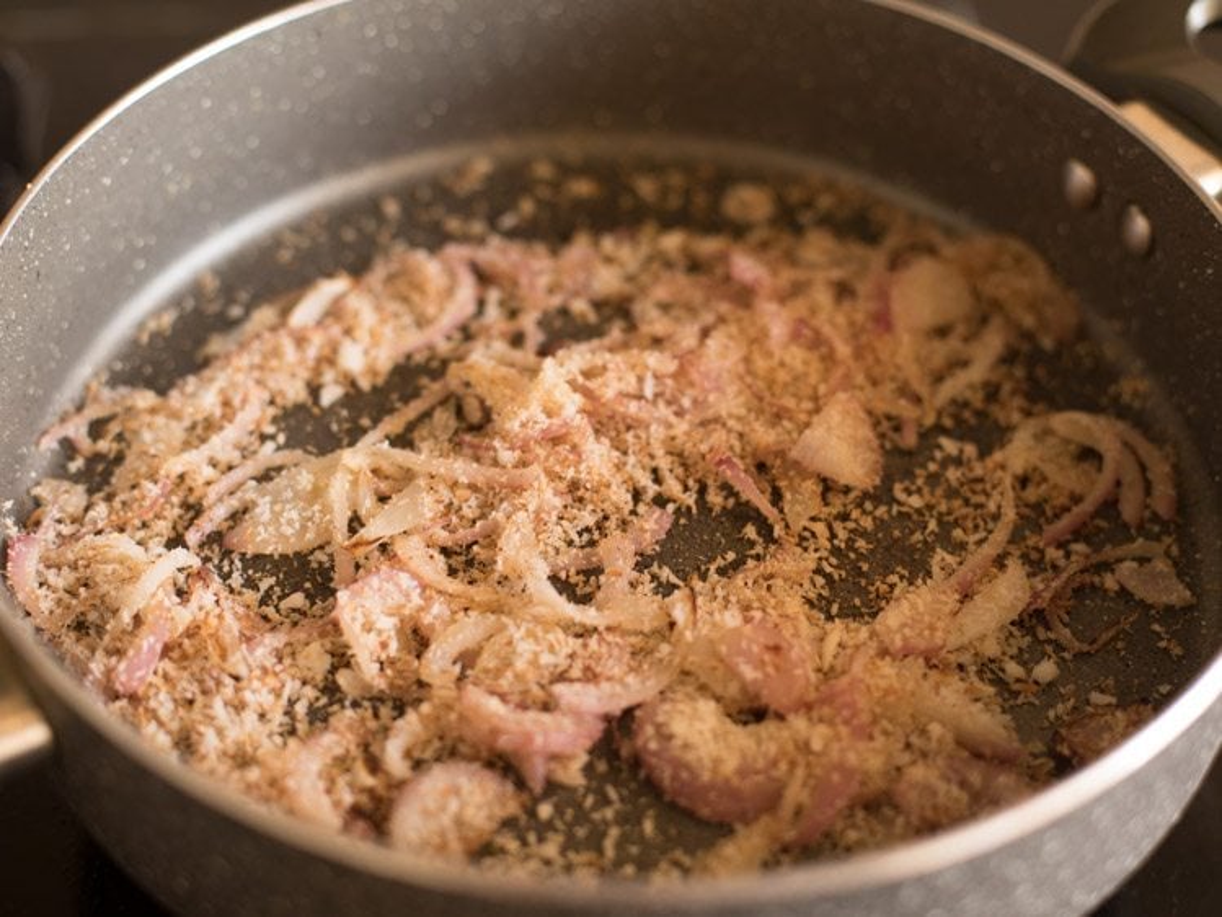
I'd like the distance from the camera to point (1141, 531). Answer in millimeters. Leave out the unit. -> 457
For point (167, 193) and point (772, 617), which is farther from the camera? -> point (167, 193)
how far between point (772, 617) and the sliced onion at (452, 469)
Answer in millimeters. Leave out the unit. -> 74
